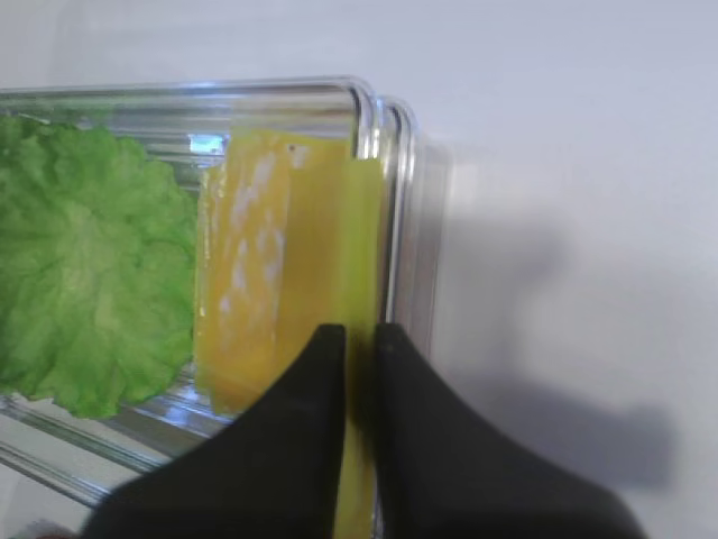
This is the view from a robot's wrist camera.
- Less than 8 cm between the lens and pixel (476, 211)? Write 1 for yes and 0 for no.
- 0
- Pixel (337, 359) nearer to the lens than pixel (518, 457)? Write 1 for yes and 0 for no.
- 0
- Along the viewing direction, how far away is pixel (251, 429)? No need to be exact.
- Close to 7 cm.
